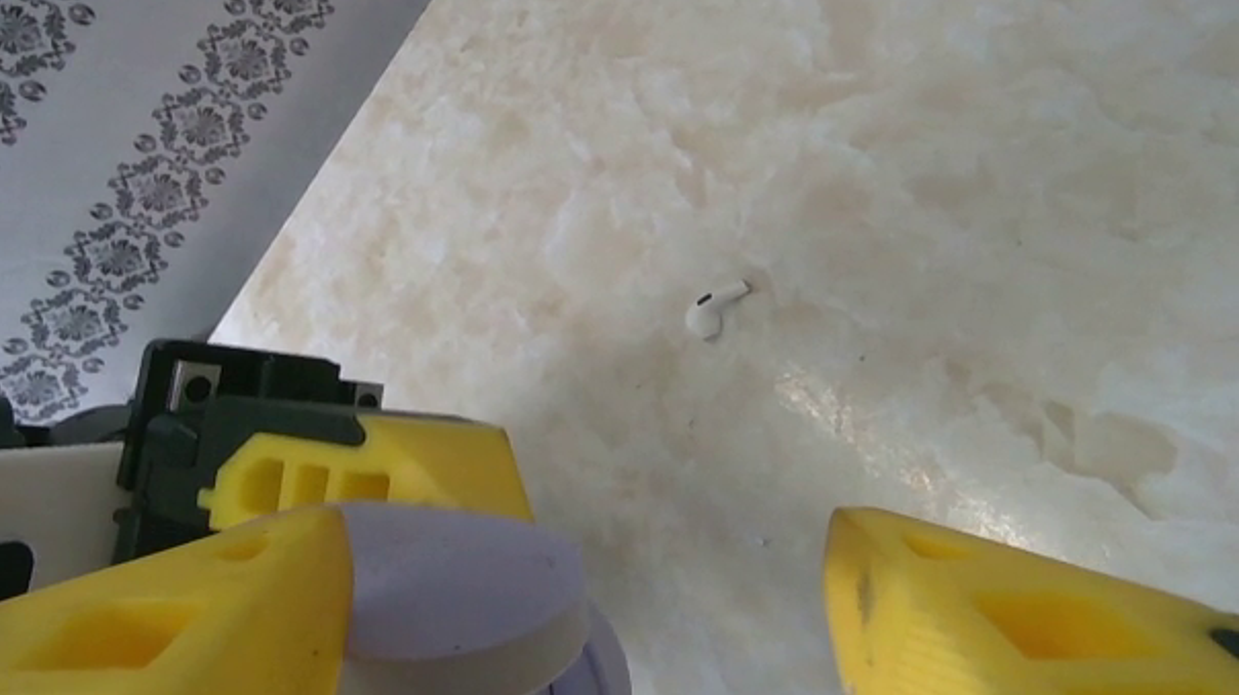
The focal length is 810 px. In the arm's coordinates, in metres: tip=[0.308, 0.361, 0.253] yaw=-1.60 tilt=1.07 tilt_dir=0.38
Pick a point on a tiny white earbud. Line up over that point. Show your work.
Tiny white earbud: at (702, 318)
Spot straight below the gripper: (1000, 623)
Gap right in the picture ≈ -0.095 m
Gap up in the picture ≈ 0.128 m
Picture right, in the arm's axes = (cos(yaw), sin(yaw)) = (cos(-1.60), sin(-1.60)) = (-0.029, -1.000)
Picture up, in the arm's axes = (-sin(yaw), cos(yaw)) = (1.000, -0.029)
Move = gap right × picture right + gap up × picture up = -0.095 × (-0.029, -1.000) + 0.128 × (1.000, -0.029) = (0.131, 0.091) m
Goal = tip + move = (0.308, 0.361) + (0.131, 0.091) = (0.439, 0.452) m
Distance to move = √(0.131² + 0.091²) = 0.160 m
Lined up before moving (within 0.02 m)? 0.160 ≥ 0.02, so no
